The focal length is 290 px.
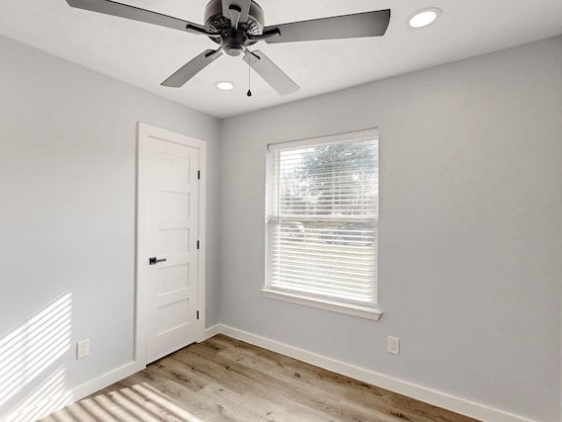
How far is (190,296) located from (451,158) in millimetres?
2732

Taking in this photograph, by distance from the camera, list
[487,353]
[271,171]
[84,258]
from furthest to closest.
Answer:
[271,171], [84,258], [487,353]

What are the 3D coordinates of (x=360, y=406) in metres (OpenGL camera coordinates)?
(0.58, -1.42, -2.11)

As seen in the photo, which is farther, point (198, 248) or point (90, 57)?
point (198, 248)

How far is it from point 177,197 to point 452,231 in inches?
96.4

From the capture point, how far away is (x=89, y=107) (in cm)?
231

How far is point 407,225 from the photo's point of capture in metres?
2.23

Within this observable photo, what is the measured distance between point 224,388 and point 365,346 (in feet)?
3.91

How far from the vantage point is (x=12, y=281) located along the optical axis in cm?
192

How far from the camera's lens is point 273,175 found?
3098 millimetres

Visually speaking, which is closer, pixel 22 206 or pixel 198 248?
pixel 22 206

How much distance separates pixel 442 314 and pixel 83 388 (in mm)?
2718

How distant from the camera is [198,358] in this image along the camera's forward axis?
2.84 meters

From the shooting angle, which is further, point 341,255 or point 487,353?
point 341,255

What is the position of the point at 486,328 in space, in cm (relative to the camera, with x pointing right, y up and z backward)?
(138, -79, -193)

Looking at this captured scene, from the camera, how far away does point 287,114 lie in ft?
9.53

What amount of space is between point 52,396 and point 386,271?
8.44 feet

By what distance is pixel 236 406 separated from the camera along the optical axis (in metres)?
2.15

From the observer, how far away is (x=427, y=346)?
84.4 inches

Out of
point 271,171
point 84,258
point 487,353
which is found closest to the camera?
point 487,353

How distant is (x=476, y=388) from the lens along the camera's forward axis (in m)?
1.96

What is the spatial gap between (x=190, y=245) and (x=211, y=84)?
159 cm

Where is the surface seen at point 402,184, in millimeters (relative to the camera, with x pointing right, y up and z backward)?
(951, 208, -2260)
